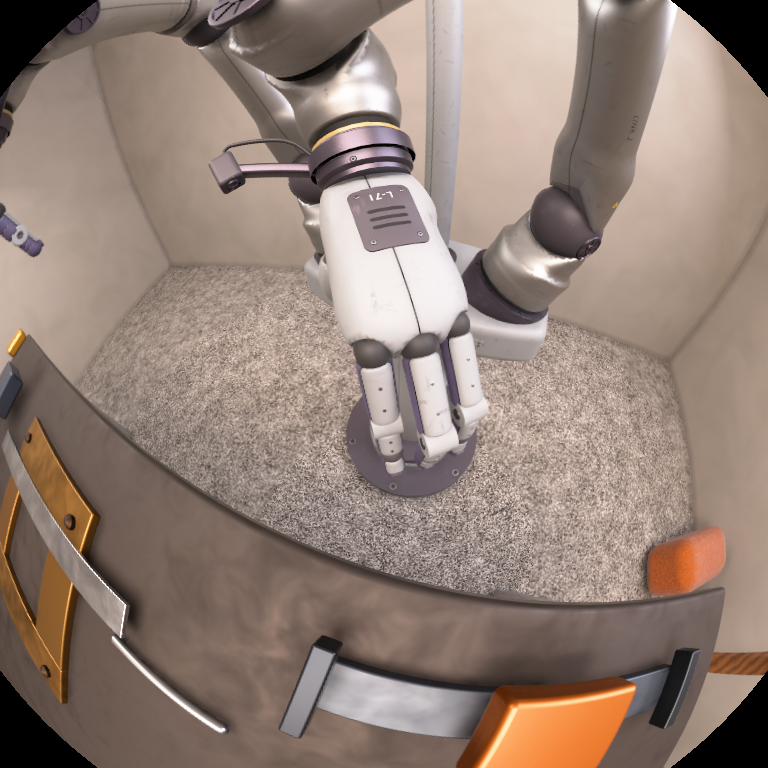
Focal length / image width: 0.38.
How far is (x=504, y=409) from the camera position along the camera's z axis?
1.241 meters

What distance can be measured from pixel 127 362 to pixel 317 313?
4.985ft

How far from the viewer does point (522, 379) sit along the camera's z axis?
1.326 m

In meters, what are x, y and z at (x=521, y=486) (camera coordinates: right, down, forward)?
(0.564, 0.421, 1.042)

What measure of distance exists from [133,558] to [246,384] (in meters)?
1.253

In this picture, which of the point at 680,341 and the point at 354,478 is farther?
the point at 680,341

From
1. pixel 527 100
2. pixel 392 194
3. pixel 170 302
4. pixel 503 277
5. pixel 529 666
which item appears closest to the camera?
pixel 392 194

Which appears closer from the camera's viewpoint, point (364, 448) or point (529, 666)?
point (529, 666)

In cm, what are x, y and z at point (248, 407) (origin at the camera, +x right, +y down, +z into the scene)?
(-65.9, 11.4, 129.6)

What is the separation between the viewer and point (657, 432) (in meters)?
1.095

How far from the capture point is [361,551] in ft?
3.089

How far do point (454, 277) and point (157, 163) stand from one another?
2.620 meters

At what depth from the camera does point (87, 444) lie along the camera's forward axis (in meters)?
0.283

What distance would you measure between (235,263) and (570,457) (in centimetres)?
261.0

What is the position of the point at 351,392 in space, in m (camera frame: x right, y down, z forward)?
(-0.150, 0.039, 1.322)

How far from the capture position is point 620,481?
99.1 cm

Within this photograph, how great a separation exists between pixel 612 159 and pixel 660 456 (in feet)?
5.428

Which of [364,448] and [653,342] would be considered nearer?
[364,448]

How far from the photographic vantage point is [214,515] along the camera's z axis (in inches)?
9.60

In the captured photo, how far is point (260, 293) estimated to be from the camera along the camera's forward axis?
1780 mm

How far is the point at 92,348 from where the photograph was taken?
1.567m

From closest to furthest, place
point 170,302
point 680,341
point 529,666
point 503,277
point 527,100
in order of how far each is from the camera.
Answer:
1. point 529,666
2. point 503,277
3. point 527,100
4. point 680,341
5. point 170,302

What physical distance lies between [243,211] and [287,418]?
1.456 metres
